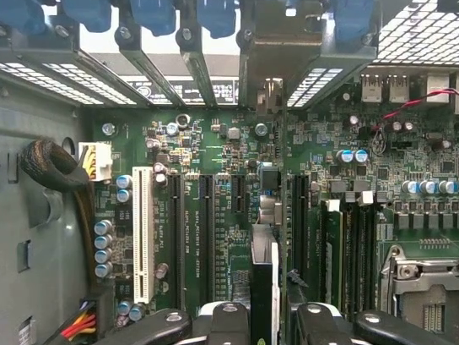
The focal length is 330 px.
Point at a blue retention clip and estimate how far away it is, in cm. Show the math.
Location: (150, 1)
Edges: (132, 5), (172, 0)
Span in the image = √((172 - 132)² + (5 - 0)²) = 40 px
Physical span ≈ 1.2 cm
Depth = focal length × physical span / span in the image = 330 × 1.2 / 40 = 9.9 cm
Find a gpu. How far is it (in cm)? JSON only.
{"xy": [263, 294], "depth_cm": 12.1}
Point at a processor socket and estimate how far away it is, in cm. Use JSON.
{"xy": [433, 294], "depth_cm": 22.8}
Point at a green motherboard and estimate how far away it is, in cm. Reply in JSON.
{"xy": [209, 167], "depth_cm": 22.1}
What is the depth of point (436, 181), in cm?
22.7
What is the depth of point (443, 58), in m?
0.177
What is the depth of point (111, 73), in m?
0.142
